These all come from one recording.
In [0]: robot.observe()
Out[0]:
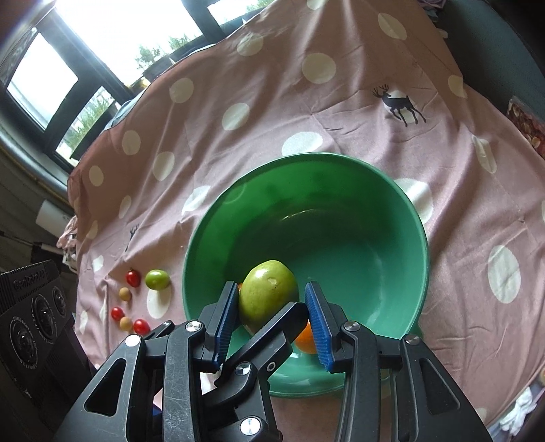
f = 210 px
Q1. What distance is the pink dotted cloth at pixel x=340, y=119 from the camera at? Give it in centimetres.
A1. 30.2 centimetres

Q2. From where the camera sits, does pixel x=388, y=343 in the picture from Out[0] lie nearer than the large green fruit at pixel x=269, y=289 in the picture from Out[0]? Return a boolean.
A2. True

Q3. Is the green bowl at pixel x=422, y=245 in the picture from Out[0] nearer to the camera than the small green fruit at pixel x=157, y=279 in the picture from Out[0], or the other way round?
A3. The green bowl

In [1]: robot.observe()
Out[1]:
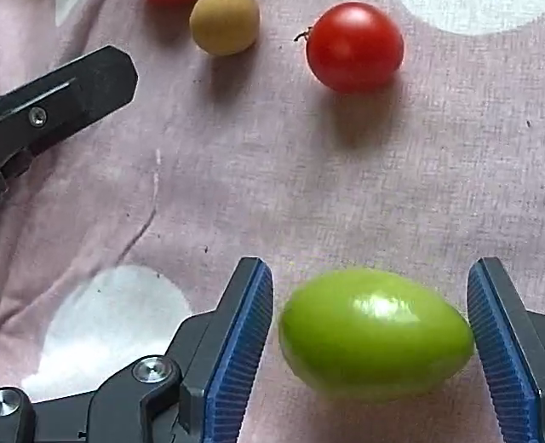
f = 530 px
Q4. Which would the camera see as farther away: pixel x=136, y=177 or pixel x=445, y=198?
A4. Pixel x=136, y=177

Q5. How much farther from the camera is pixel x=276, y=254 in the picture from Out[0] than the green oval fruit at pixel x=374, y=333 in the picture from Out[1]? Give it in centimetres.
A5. 13.5 centimetres

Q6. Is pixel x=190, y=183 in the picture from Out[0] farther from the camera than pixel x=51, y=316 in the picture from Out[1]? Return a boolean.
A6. True

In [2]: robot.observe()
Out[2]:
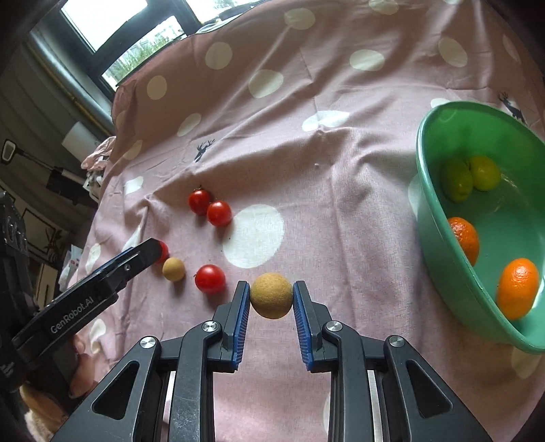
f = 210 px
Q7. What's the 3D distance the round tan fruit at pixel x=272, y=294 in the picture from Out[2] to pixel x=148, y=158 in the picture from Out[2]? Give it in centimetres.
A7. 45.2 centimetres

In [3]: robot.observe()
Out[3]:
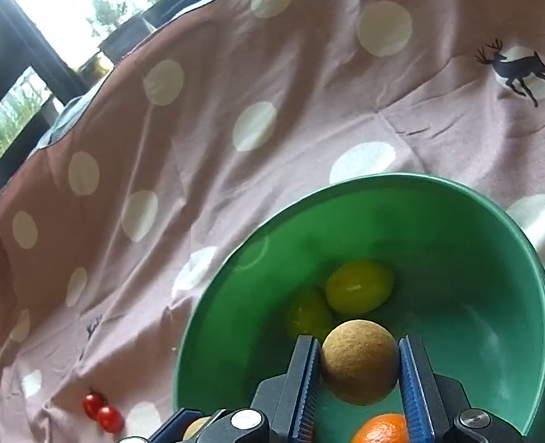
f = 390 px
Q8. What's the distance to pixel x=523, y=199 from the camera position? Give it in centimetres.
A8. 23.7 centimetres

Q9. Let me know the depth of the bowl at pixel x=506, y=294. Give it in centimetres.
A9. 17.1 centimetres

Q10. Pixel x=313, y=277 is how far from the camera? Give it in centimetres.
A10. 27.1 centimetres

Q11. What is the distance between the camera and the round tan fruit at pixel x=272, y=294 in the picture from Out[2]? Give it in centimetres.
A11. 10.6 centimetres

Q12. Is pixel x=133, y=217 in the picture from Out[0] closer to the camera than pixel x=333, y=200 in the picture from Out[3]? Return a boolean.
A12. False

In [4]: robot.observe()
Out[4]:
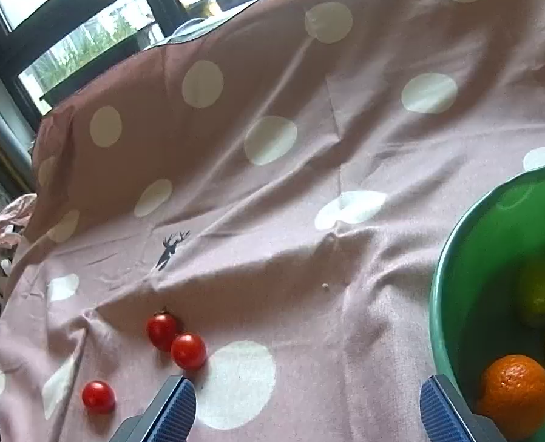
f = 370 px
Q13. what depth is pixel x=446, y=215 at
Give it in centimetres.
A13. 27.6 centimetres

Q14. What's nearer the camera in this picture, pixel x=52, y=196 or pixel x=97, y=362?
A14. Pixel x=97, y=362

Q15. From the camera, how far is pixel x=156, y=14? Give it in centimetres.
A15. 100.6 centimetres

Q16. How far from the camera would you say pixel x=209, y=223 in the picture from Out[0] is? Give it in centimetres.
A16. 20.9 centimetres

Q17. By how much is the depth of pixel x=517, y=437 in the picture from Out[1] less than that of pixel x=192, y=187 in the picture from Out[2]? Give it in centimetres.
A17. 17.7 centimetres

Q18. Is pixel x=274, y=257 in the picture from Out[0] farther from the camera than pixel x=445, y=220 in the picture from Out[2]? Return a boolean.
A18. True

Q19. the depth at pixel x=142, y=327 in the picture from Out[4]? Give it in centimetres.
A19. 31.3 centimetres

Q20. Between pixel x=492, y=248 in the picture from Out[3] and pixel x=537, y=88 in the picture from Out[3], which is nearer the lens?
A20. Pixel x=492, y=248 in the picture from Out[3]

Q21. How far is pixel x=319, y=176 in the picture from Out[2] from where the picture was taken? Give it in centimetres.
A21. 19.8 centimetres

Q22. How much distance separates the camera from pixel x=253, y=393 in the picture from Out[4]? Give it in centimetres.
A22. 22.9 centimetres

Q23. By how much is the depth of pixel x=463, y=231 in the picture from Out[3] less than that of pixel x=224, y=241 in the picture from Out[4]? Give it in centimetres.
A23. 15.6 centimetres

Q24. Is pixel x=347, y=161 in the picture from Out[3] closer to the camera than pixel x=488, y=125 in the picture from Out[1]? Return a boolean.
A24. False

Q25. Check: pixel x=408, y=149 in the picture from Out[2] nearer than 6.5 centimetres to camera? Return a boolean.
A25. False

